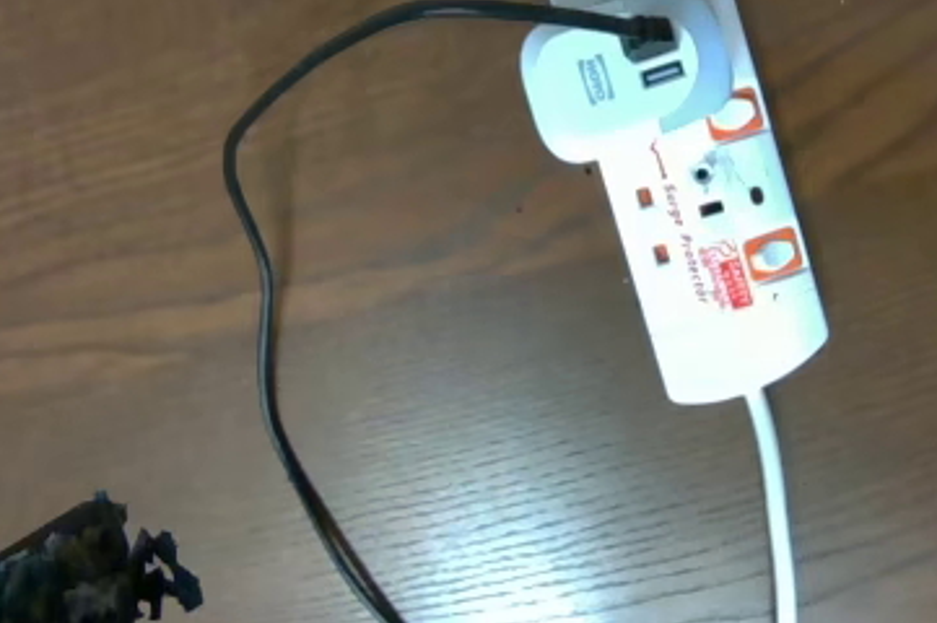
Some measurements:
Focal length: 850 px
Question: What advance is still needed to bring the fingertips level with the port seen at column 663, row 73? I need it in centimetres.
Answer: 20.3

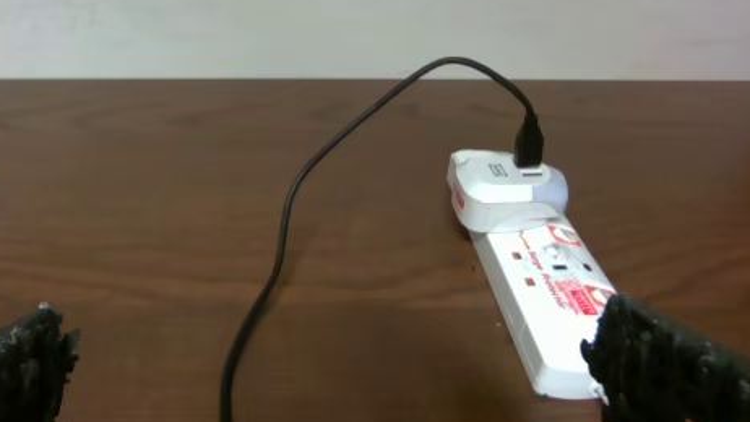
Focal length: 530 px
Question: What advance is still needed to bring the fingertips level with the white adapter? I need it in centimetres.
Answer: 17.2

